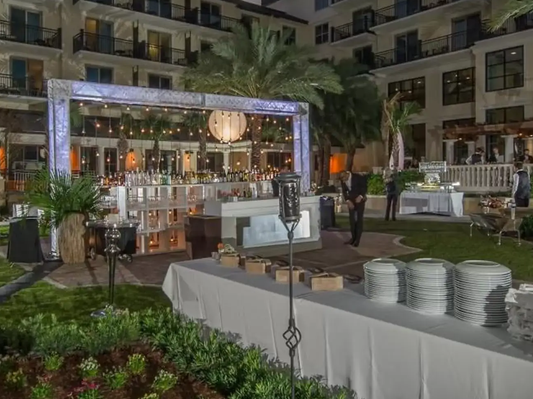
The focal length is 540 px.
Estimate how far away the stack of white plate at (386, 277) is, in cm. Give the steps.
Endpoints: (385, 258), (385, 303)
True size ≈ 33.9 cm
Size in pixels = 303 − 258 = 45 px
Distance from the camera = focal length × true size / size in pixels = 540 × 33.9 / 45 = 406.8 cm
